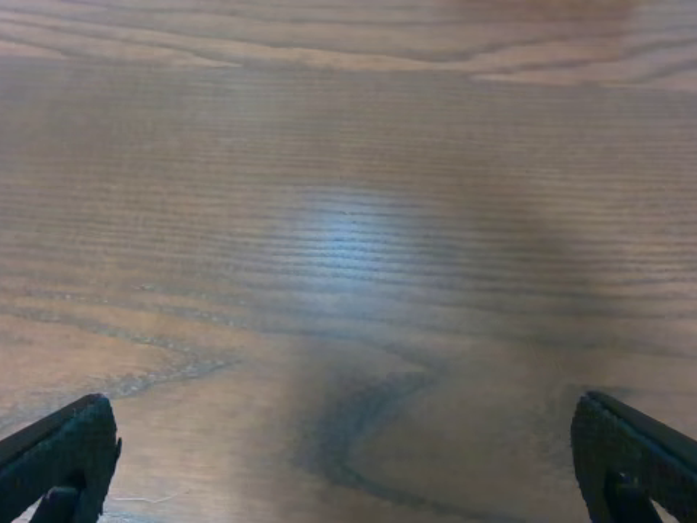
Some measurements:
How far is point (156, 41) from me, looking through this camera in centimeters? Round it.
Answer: 29cm
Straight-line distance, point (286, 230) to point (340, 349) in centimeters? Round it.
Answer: 6cm
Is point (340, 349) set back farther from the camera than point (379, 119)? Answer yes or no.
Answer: No
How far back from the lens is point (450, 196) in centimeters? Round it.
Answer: 24cm
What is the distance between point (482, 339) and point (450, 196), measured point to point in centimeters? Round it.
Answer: 7cm
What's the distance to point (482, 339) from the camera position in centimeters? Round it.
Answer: 20cm
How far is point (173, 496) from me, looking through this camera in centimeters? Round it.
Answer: 17cm
